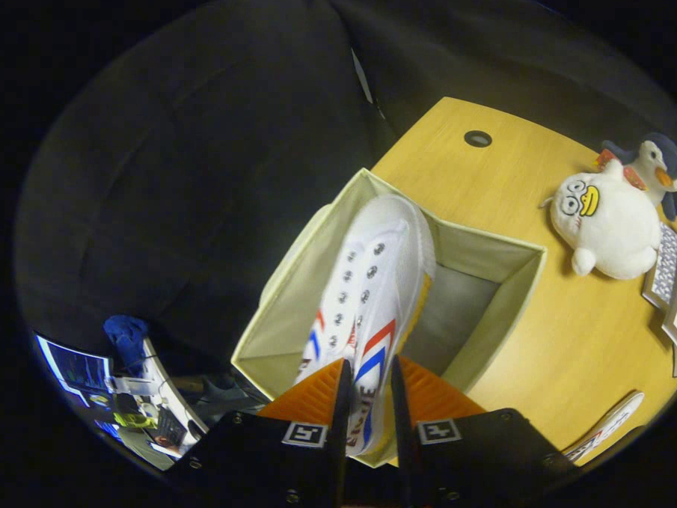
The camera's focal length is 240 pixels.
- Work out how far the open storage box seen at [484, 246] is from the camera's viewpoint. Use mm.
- Approx. 193 millimetres.
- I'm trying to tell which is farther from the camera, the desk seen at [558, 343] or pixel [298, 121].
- Pixel [298, 121].
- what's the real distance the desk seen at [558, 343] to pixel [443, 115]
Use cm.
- Approx. 58.1 centimetres.
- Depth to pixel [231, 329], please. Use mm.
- Approx. 951 millimetres.
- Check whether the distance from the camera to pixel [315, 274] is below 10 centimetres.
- No.
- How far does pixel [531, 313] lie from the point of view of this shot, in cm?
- Approx. 25.4 centimetres.
